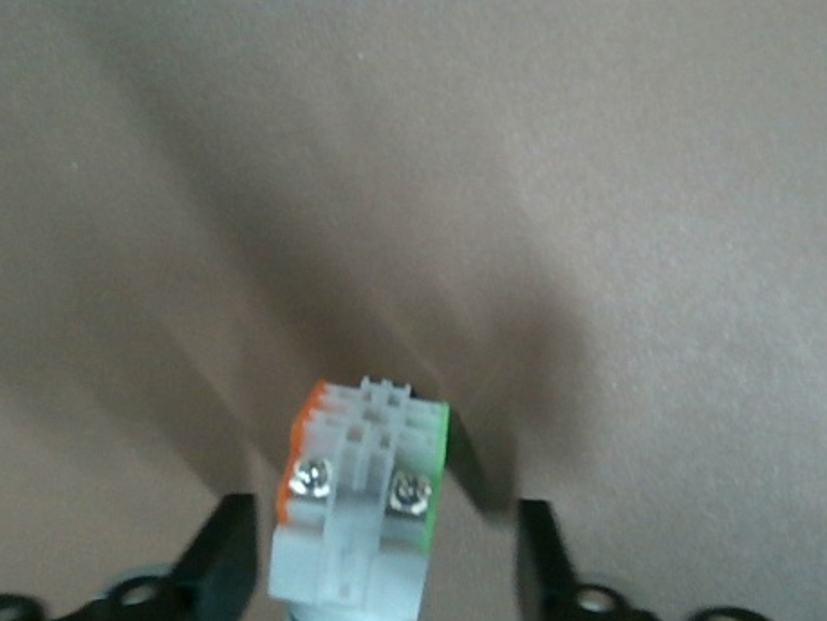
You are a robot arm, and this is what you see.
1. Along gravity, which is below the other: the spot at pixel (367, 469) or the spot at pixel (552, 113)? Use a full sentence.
The one that's lower is the spot at pixel (552, 113).
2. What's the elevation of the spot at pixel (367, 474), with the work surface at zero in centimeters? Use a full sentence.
Relative to the work surface, the height of the spot at pixel (367, 474) is 3.4 centimetres.
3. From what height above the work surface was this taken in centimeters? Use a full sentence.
The camera is 14.7 centimetres above the work surface.
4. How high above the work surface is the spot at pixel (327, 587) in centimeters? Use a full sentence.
The spot at pixel (327, 587) is 3.9 centimetres above the work surface.
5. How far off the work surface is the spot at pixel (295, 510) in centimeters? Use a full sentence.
Measured up from the work surface, the spot at pixel (295, 510) is at 3.7 centimetres.
